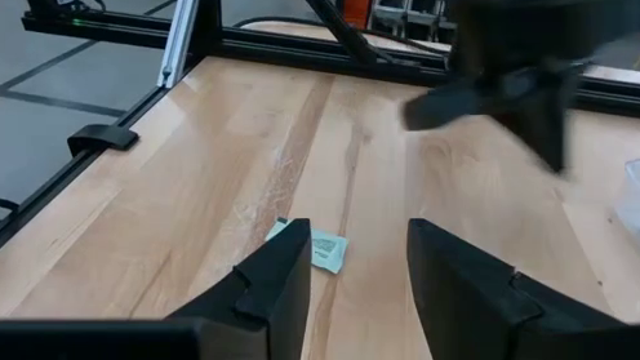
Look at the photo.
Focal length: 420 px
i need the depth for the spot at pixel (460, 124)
I'd say 48.1 centimeters.

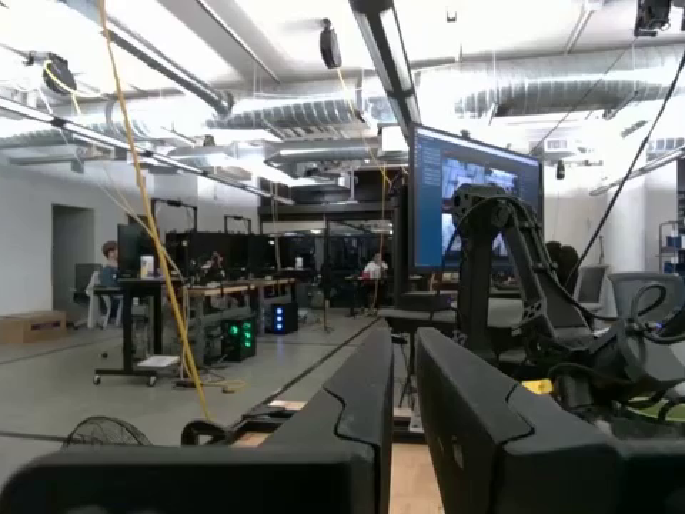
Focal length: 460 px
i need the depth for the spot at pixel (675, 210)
I'd say 472.9 centimeters.

